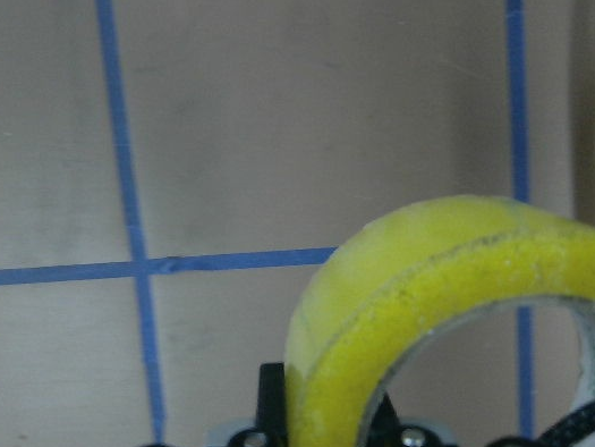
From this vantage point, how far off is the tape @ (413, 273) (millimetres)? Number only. 113
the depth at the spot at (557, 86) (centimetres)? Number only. 31
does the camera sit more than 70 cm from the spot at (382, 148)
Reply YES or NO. NO.
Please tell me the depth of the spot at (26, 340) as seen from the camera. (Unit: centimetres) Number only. 34
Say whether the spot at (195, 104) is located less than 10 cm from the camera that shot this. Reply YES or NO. NO.
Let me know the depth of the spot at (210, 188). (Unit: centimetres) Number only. 32
